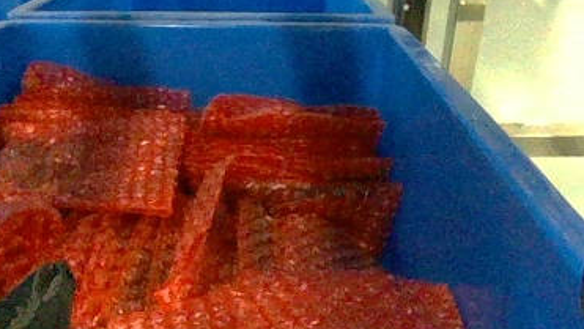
**fingertips—the large blue plastic bin located at <496, 225> distance? (in cm)**
18 cm

